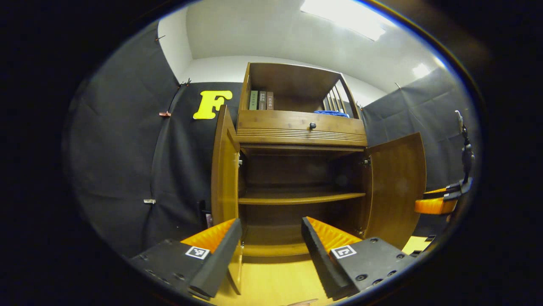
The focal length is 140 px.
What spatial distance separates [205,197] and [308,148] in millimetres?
734

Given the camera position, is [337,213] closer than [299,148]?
No

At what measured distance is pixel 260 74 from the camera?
2.411 feet

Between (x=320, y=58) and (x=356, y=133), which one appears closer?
(x=356, y=133)

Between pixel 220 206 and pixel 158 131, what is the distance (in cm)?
96.4

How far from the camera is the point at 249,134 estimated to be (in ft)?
1.596

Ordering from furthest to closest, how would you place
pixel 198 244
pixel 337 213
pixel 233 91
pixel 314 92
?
pixel 233 91 → pixel 314 92 → pixel 337 213 → pixel 198 244

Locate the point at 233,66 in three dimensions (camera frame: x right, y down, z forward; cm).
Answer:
(-59.2, -162.3, 171.3)

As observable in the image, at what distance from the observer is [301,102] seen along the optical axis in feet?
3.170

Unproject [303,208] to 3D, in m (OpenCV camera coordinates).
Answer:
(0.216, 0.397, 0.801)

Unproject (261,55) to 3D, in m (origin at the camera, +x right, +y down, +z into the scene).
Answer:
(-0.143, -2.017, 1.818)

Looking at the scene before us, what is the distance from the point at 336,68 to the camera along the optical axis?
5.959 ft

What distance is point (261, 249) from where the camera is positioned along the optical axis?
0.512 meters

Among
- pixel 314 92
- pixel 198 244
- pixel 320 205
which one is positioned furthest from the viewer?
pixel 314 92

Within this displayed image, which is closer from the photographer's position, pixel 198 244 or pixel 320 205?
pixel 198 244

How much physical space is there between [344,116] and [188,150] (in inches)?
39.20

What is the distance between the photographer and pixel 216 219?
0.535 feet

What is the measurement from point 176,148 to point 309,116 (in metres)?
0.889

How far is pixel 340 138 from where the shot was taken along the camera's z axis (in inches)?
19.74

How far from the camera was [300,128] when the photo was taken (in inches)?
19.84

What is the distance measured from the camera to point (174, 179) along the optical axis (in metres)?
0.760

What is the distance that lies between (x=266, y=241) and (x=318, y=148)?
61.3 centimetres

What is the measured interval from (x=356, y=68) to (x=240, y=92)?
2.329 metres
